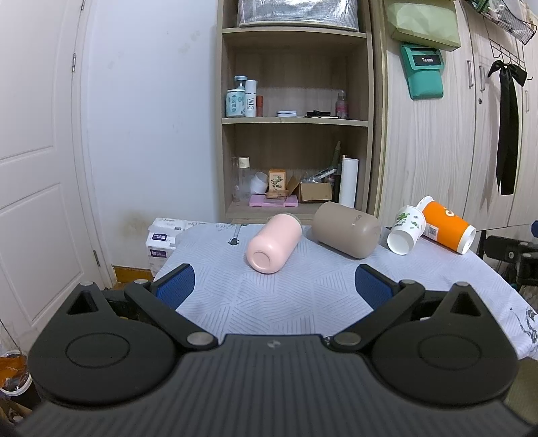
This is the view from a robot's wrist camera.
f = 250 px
Question: If the photo were rotated 90 degrees clockwise, would the orange cup at column 449, row 229 appear below or above the pink cup at column 269, row 249?
Answer: below

Question: Would sliding the pink cup at column 269, row 249 rightward in the image start closing the horizontal gap to the orange cup at column 449, row 229?
Answer: yes

